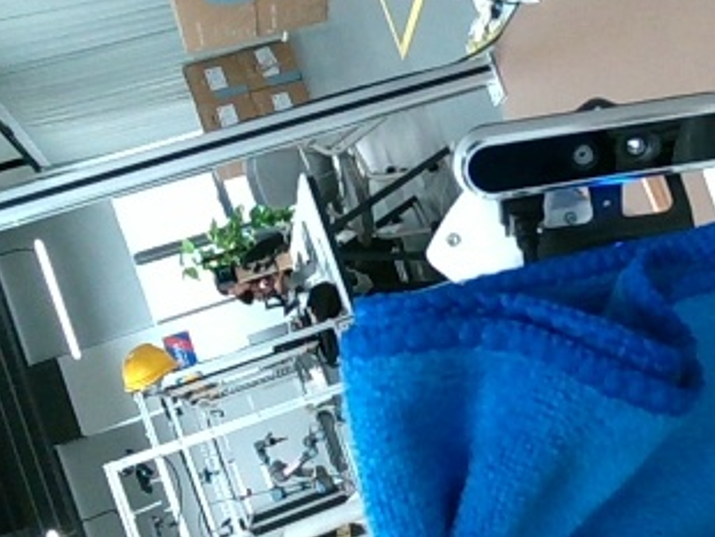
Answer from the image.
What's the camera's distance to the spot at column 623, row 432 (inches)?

5.7 inches

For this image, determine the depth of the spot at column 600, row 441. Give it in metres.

0.144 metres

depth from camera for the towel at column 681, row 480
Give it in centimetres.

16.0 centimetres

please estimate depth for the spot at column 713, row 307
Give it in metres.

0.167 metres

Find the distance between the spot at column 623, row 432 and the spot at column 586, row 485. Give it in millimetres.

11 millimetres

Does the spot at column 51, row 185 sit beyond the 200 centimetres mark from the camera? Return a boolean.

false

